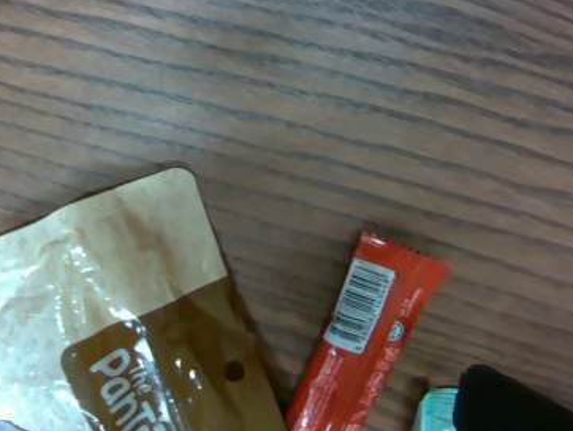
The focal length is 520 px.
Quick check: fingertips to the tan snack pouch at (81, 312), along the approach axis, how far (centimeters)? 6.9 cm from the fingertips.
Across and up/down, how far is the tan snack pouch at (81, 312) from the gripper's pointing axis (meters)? Move the gripper 0.044 m left and 0.034 m down.
